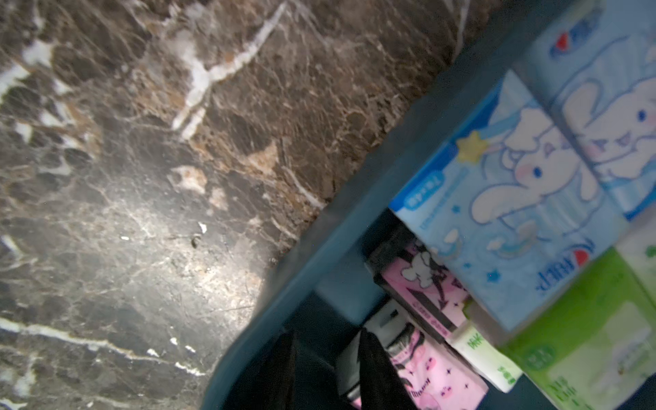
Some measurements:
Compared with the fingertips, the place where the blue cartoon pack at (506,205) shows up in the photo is higher.
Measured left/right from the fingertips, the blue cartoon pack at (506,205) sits 5.4 cm to the right.
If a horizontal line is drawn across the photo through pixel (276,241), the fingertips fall below it.
